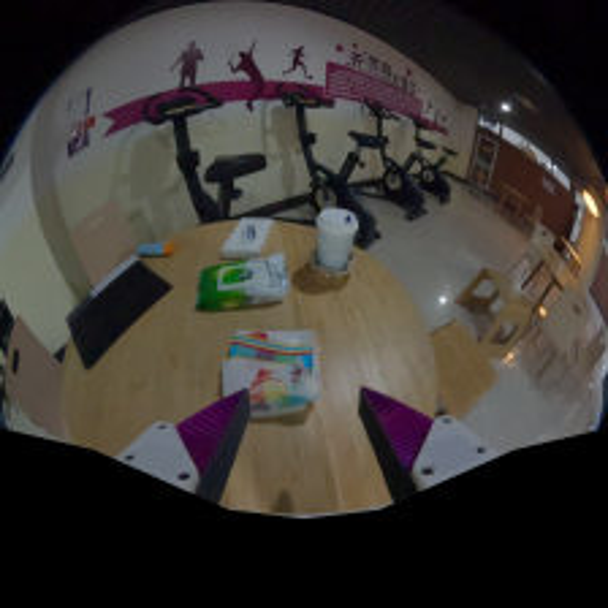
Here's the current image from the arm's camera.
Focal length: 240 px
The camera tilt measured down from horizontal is 47°.
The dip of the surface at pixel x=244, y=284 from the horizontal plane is 7°.
